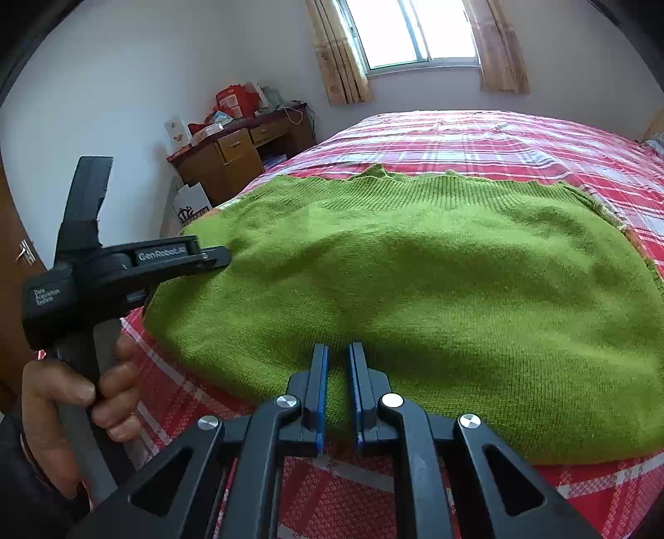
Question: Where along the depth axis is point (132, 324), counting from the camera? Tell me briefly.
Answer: 216 millimetres from the camera.

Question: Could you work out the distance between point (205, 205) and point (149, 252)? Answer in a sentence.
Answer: I'd say 1785 millimetres.

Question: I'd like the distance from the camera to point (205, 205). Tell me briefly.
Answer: Roughly 1605 millimetres from the viewpoint.

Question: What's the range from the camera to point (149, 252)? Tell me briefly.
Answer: Estimated at 121 millimetres.

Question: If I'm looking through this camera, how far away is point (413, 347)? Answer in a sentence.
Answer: The camera is 103 millimetres from point (413, 347).

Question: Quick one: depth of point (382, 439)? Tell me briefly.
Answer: 65 millimetres or so.

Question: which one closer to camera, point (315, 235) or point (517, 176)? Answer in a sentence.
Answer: The closer one is point (315, 235).

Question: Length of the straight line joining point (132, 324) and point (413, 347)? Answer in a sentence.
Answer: The distance is about 282 millimetres.

